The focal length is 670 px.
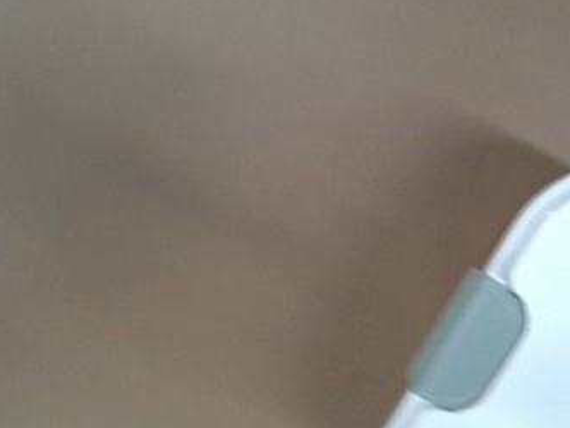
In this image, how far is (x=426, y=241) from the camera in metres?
0.451

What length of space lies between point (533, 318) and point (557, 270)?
2.4 centimetres

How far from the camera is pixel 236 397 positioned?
19.55 inches

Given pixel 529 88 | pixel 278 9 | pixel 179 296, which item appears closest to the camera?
pixel 529 88

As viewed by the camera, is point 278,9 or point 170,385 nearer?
point 278,9

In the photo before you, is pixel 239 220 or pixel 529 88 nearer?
pixel 529 88

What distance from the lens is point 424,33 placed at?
0.437 metres

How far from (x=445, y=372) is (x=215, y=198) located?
0.787 feet

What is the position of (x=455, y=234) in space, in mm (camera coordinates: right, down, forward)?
(117, 14, 445)

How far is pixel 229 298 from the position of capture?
1.607 feet

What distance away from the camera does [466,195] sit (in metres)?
0.441

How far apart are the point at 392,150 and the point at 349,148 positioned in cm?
3.0

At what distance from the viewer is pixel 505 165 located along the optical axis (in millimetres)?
432

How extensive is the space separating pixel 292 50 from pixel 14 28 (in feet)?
0.662

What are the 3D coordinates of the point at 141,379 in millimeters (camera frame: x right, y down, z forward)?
(-106, 124, 514)

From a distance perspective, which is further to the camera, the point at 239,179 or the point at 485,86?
the point at 239,179

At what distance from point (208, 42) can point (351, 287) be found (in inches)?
7.71

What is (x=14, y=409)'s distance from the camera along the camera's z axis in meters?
0.543

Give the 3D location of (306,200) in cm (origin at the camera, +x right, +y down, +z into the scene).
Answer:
(1.6, -0.9, 46.9)

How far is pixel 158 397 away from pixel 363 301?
0.173 metres

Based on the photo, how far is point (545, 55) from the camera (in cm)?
41.9

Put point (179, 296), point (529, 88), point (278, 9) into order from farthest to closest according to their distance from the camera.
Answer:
point (179, 296)
point (278, 9)
point (529, 88)

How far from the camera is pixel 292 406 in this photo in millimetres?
487
